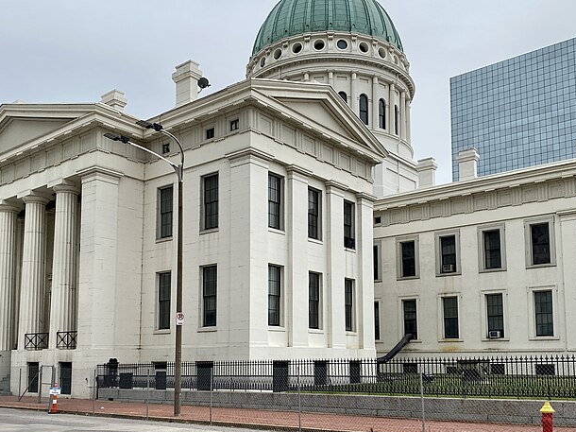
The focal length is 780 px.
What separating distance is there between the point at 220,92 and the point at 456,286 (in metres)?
21.8

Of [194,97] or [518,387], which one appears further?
[194,97]

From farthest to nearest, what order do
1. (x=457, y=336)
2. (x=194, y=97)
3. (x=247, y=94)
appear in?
(x=457, y=336) > (x=194, y=97) > (x=247, y=94)

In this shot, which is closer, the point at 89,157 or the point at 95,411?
the point at 95,411

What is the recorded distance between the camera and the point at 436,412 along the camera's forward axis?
2196 cm

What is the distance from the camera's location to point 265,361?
31001 millimetres

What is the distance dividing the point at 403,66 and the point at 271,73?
39.1 feet

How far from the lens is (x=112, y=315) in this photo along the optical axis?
3559cm

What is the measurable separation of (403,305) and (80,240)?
22925 millimetres

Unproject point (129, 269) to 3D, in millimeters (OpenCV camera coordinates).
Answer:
(-7409, 2519, 36650)

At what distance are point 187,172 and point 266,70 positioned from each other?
112 feet

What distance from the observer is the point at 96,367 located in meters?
33.5

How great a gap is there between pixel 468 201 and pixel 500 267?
4.52 metres

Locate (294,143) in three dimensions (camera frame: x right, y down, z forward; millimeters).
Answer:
(286, -3380, 36154)

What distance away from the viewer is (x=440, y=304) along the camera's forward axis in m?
48.8

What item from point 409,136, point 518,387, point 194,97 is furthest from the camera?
point 409,136

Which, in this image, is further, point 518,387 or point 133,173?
point 133,173

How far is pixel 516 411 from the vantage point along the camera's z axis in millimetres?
20384

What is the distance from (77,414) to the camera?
1079 inches

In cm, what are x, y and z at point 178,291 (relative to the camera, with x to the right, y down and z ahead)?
(-365, 253, 2615)

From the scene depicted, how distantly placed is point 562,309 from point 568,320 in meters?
0.74

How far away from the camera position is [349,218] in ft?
134

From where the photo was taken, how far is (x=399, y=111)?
67451 mm
